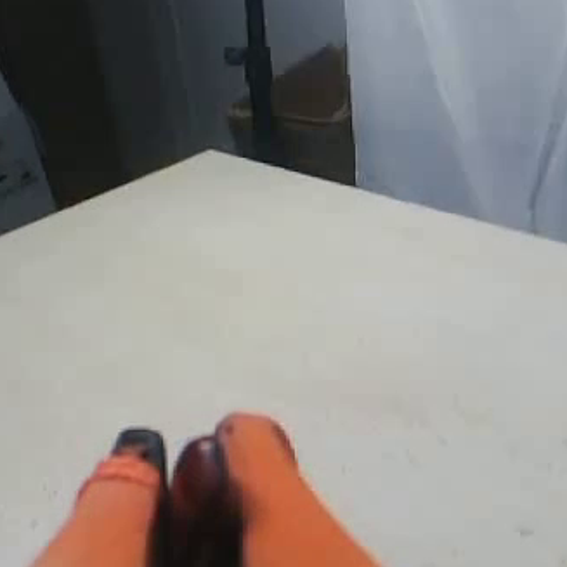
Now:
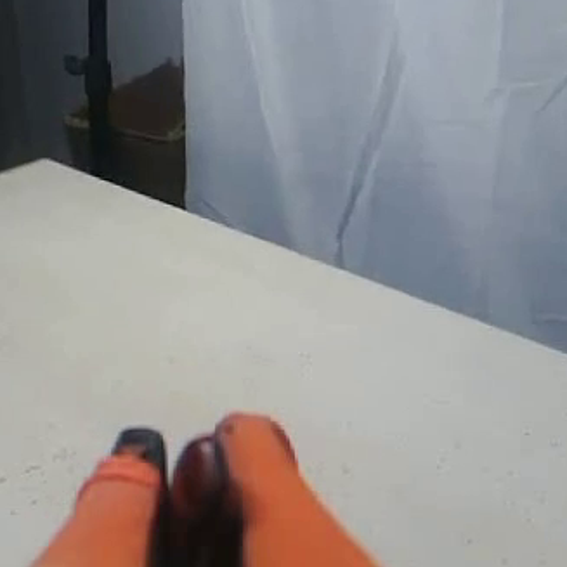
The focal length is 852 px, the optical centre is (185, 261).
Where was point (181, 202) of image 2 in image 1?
[351, 179]
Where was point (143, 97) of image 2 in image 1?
[306, 84]
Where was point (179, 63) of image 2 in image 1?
[342, 46]
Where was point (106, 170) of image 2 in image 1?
[272, 158]
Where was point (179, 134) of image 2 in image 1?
[345, 114]
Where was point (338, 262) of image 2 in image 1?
[530, 234]
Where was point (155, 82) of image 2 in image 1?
[317, 66]
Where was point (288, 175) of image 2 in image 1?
[468, 146]
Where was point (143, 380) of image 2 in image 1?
[331, 362]
